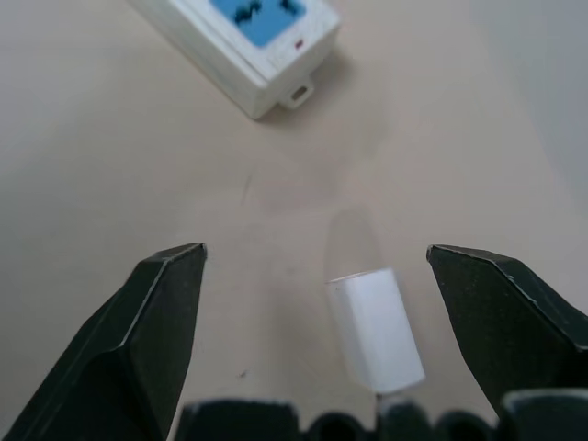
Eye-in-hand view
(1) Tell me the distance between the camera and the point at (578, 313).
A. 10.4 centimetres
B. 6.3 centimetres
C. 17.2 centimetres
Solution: B.
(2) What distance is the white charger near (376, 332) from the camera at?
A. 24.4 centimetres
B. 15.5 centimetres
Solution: B.
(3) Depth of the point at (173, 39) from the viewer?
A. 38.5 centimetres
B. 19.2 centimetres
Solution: B.
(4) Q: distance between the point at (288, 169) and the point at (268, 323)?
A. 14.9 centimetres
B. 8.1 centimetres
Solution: B.
